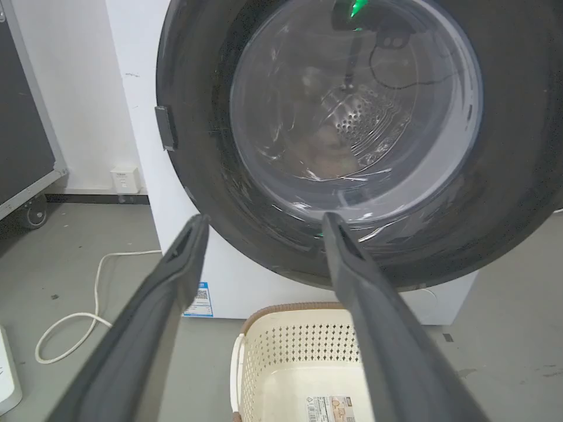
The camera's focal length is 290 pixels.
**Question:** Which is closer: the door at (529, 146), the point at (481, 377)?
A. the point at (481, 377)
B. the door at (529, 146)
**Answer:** B

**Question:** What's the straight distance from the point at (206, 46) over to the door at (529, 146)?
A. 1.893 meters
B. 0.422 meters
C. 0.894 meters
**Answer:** B

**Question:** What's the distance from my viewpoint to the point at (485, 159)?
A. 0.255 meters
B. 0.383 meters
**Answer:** B

